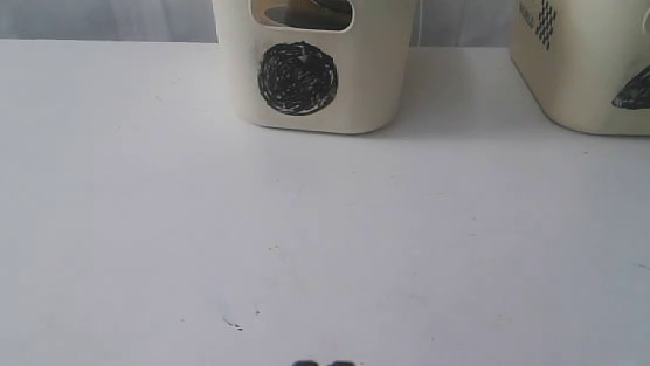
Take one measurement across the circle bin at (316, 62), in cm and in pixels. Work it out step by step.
Actual size ≈ 14.7 cm
Edge pixels: (227, 64), (405, 64)
Size in the image = 405 − 227 = 178 px
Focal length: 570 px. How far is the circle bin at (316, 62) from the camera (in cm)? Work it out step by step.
Distance from the camera = focal length × actual size / size in the image = 570 × 14.7 / 178 = 47.1 cm
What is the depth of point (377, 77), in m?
0.467
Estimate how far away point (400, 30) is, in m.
0.454
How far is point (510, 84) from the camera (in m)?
0.597
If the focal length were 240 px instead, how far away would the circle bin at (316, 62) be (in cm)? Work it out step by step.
Distance from the camera = focal length × actual size / size in the image = 240 × 14.7 / 178 = 19.8 cm
